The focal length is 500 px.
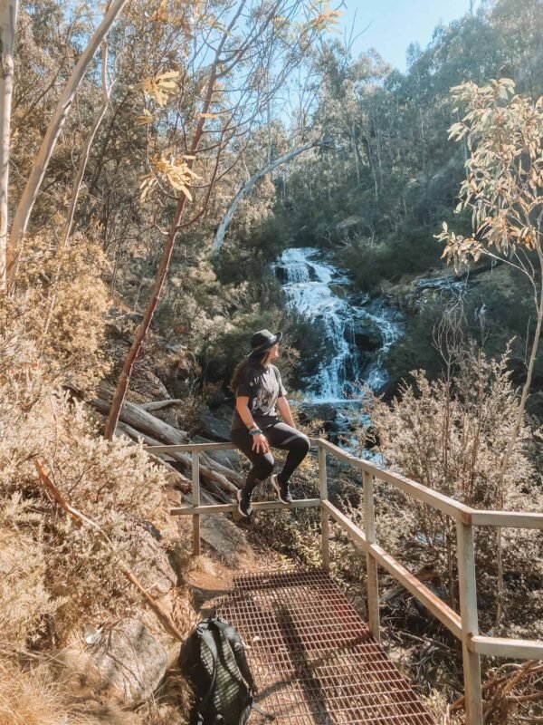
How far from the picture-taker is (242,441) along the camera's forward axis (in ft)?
13.8

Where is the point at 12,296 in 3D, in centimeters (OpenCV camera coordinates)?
(-226, -57, 438)

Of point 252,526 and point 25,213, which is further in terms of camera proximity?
point 252,526

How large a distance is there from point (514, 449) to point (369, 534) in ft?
8.94

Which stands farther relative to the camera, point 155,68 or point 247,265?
point 247,265

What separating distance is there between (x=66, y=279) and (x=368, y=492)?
4157mm

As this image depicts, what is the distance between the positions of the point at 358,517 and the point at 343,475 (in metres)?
2.76

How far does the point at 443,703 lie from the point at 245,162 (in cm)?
2541

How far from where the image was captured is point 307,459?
7562mm

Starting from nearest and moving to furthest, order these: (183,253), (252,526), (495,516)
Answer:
(495,516), (252,526), (183,253)

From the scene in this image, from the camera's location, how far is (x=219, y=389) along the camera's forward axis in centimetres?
1389

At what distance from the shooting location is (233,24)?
15.5 ft

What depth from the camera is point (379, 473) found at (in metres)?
3.29

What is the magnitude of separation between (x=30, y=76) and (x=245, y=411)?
11.5m

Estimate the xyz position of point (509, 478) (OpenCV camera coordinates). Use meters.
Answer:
(2.41, 1.17, 5.08)

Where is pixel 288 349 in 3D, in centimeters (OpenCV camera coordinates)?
(40, -31, 1185)

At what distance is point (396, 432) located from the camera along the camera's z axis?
6.02 meters

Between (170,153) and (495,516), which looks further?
(170,153)

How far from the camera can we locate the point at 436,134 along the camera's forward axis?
126 feet

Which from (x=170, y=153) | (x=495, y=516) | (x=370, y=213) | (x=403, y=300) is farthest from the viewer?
(x=370, y=213)

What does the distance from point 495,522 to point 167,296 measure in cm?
1474

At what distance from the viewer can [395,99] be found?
42031 mm

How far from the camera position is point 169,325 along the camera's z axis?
48.0 ft
